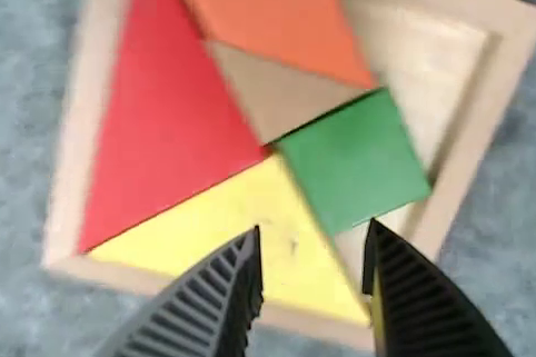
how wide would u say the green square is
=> 1.4 inches
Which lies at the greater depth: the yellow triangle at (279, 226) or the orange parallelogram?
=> the yellow triangle
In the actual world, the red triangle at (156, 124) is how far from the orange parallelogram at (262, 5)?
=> 1.7 inches
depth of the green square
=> 5.7 inches
